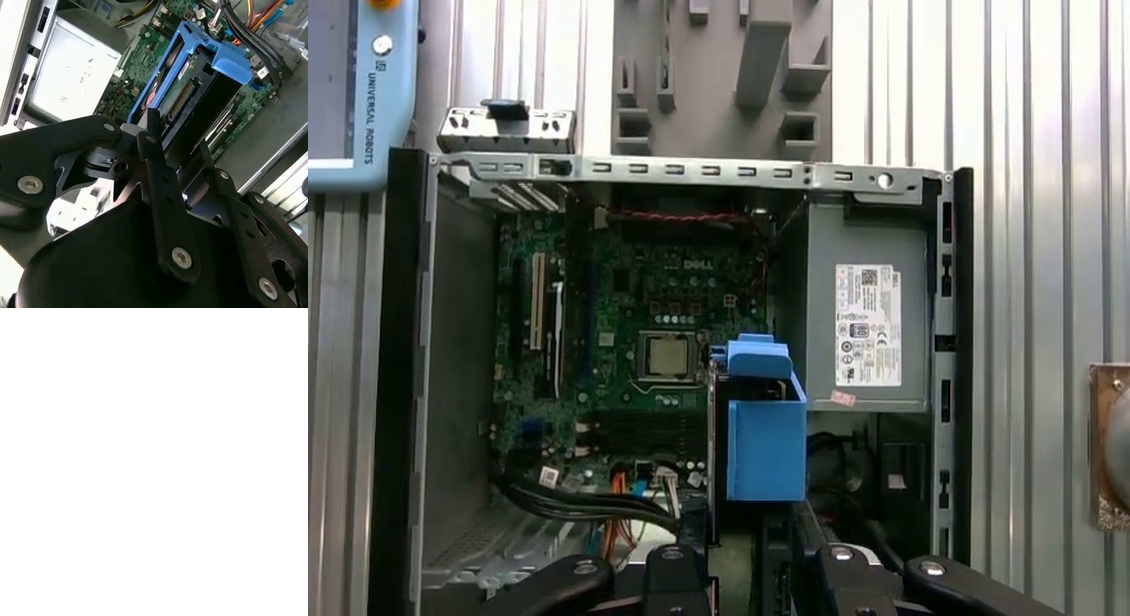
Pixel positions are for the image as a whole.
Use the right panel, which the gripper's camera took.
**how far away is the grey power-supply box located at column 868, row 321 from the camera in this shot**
Approx. 32.3 cm.

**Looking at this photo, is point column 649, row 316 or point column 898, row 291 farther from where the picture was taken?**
Point column 649, row 316.

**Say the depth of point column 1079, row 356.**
Approx. 49.0 cm.

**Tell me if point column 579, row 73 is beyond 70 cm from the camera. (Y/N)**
N.

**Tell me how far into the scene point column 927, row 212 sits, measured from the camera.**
Approx. 32.0 cm.

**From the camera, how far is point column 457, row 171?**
Approx. 33.5 cm.

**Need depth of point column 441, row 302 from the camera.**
Approx. 35.4 cm.

